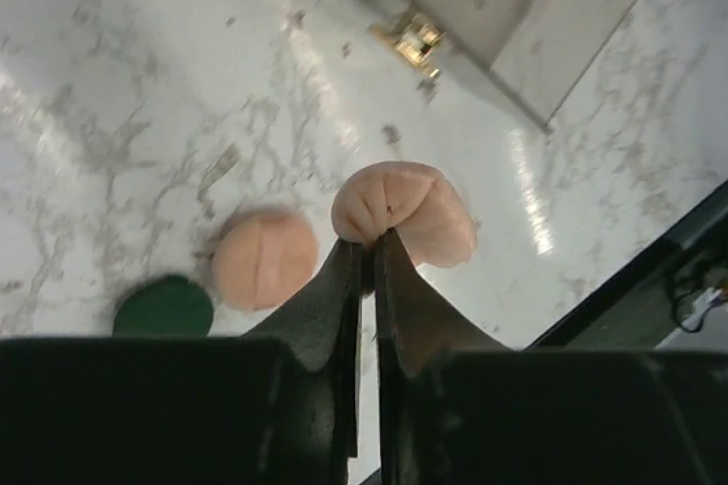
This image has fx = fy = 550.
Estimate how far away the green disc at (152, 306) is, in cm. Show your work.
Physical size ≈ 4.5 cm
Edges: (119, 306), (211, 306)
Apparent size = 211 - 119 = 92 px
Distance = focal length * physical size / apparent size = 550 * 4.5 / 92 = 26.9 cm
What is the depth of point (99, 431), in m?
0.03
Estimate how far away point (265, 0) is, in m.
0.25
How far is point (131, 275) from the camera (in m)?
0.27
